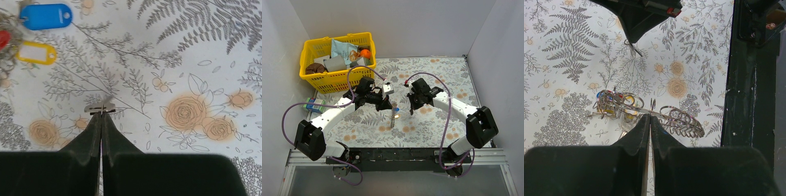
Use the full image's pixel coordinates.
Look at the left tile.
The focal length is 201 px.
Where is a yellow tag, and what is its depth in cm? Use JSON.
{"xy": [34, 52], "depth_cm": 21.8}
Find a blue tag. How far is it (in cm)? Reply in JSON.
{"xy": [45, 17], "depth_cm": 18.6}
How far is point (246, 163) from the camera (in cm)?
22.7
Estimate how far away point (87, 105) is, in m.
0.231
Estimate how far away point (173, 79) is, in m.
0.206
